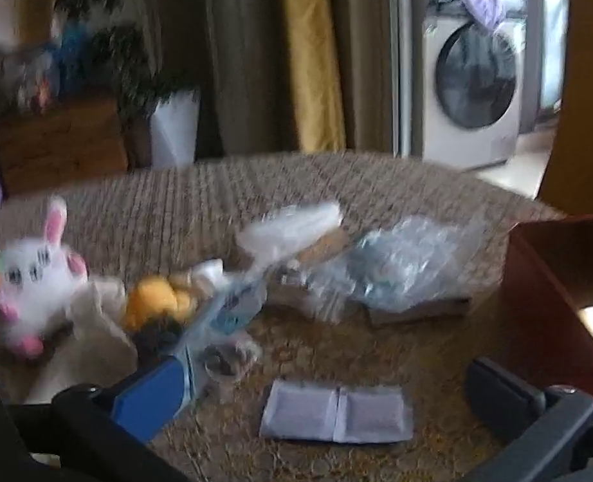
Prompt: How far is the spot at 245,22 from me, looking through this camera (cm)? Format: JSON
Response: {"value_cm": 165.0}

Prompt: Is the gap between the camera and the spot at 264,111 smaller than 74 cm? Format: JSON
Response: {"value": false}

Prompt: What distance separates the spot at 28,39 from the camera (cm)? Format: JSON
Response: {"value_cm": 157.4}

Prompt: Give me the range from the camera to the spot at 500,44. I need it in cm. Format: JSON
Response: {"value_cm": 181.6}

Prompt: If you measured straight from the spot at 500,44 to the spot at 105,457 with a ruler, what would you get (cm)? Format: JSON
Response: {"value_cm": 216.2}

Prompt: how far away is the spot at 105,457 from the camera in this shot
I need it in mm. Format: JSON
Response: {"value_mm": 65}

